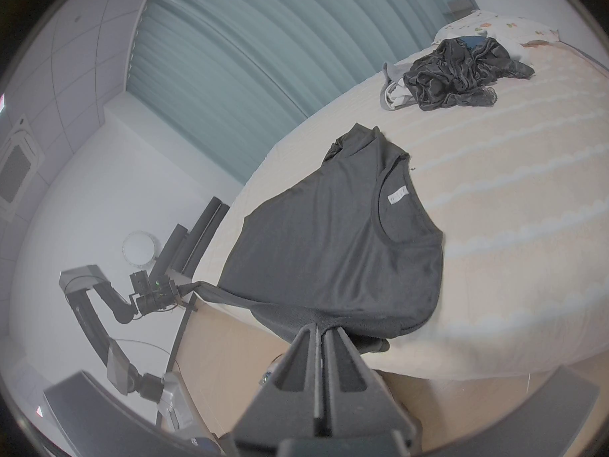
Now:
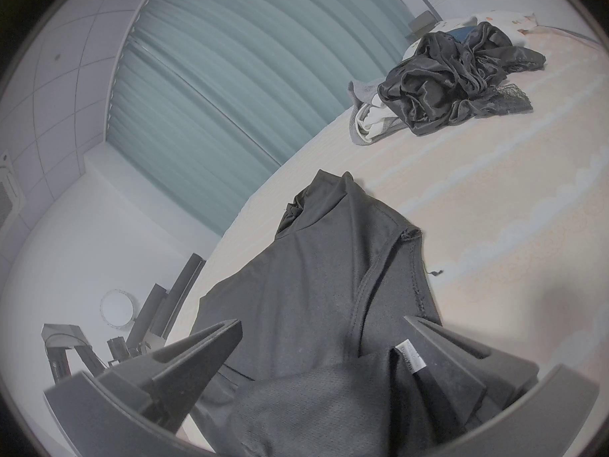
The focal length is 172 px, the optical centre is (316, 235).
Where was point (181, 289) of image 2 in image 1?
[201, 230]
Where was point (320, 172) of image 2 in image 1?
[356, 124]
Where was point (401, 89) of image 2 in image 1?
[417, 80]
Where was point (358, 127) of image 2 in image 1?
[386, 97]
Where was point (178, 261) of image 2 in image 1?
[199, 204]
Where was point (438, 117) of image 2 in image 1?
[435, 101]
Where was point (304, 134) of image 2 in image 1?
[331, 87]
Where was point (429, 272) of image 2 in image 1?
[409, 169]
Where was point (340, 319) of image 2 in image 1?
[369, 190]
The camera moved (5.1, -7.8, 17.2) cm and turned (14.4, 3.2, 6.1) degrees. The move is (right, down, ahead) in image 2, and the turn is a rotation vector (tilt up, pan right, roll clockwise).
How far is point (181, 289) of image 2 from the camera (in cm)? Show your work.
In image 1: (201, 230)
Lens distortion: too large to triangulate
Estimated depth ≈ 179.6 cm
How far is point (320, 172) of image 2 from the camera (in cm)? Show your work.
In image 1: (356, 124)
Lens distortion: too large to triangulate
Estimated depth ≈ 32.0 cm
